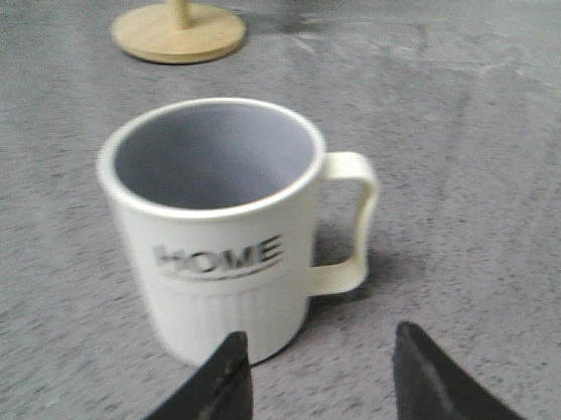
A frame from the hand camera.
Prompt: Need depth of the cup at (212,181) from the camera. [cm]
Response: 24.5cm or so.

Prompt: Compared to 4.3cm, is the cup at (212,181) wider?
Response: yes

